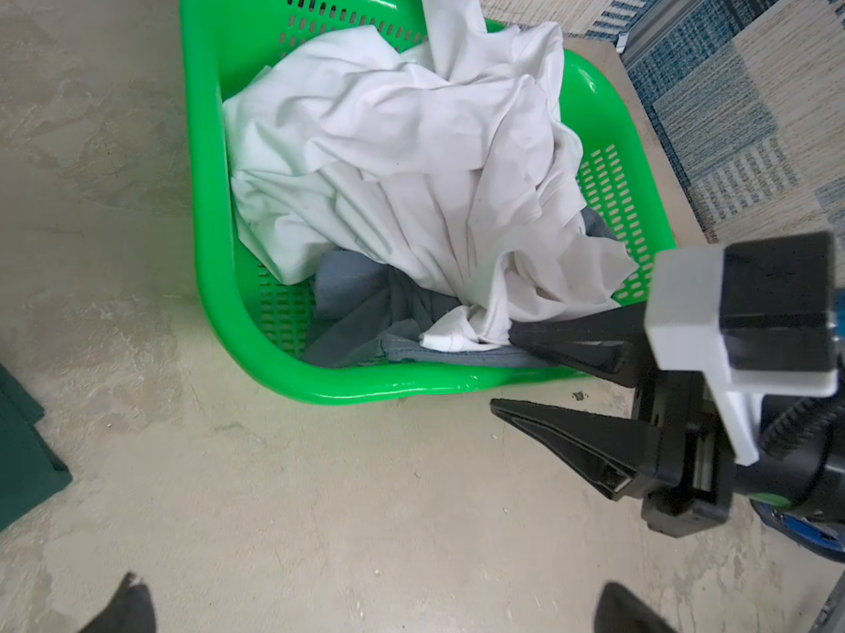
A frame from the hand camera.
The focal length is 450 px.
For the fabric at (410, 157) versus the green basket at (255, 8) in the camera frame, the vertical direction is down.
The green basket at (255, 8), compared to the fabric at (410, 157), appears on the left side in the image.
